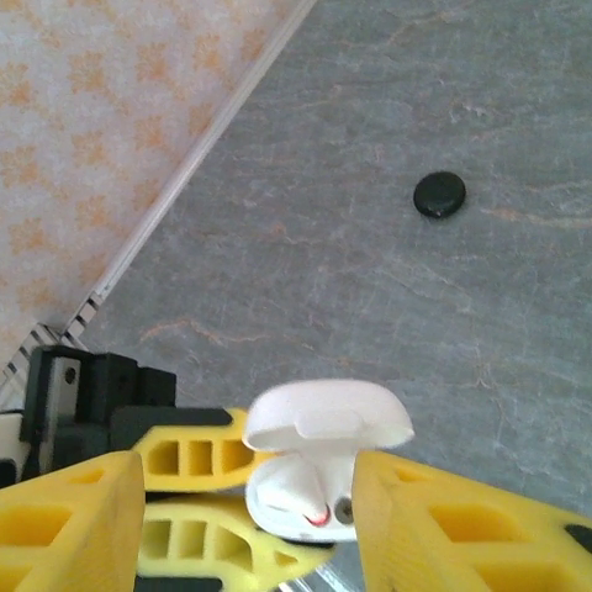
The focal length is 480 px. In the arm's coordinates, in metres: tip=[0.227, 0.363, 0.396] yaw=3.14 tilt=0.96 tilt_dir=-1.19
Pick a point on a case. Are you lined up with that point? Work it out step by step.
Case: pixel (310, 500)
Where the gripper would land if it went straight down: (322, 480)
Offset right in the picture ≈ -0.003 m
Offset up in the picture ≈ -0.005 m
Picture right, in the arm's axes = (cos(yaw), sin(yaw)) = (cos(3.14), sin(3.14)) = (-1.000, 0.002)
Picture up, in the arm's axes = (-sin(yaw), cos(yaw)) = (-0.002, -1.000)
Move = offset right · picture right + offset up · picture up = -0.003 · (-1.000, 0.002) + (-0.005) · (-0.002, -1.000) = (0.003, 0.005) m
Goal = tip + move = (0.227, 0.363) + (0.003, 0.005) = (0.230, 0.368) m
Distance to move = √(0.003² + 0.005²) = 0.006 m
Lined up (within 0.02 m)? 0.006 < 0.02, so yes
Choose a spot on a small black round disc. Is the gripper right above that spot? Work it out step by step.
Small black round disc: pixel (439, 195)
Where the gripper would land if it went straight down: (322, 480)
Offset right in the picture ≈ 0.030 m
Offset up in the picture ≈ 0.270 m
Picture right, in the arm's axes = (cos(yaw), sin(yaw)) = (cos(3.14), sin(3.14)) = (-1.000, 0.002)
Picture up, in the arm's axes = (-sin(yaw), cos(yaw)) = (-0.002, -1.000)
Move = offset right · picture right + offset up · picture up = 0.030 · (-1.000, 0.002) + 0.270 · (-0.002, -1.000) = (-0.031, -0.270) m
Goal = tip + move = (0.227, 0.363) + (-0.031, -0.270) = (0.196, 0.093) m
Distance to move = √((-0.031)² + (-0.270)²) = 0.272 m
Lined up (within 0.02 m)? 0.272 ≥ 0.02, so no
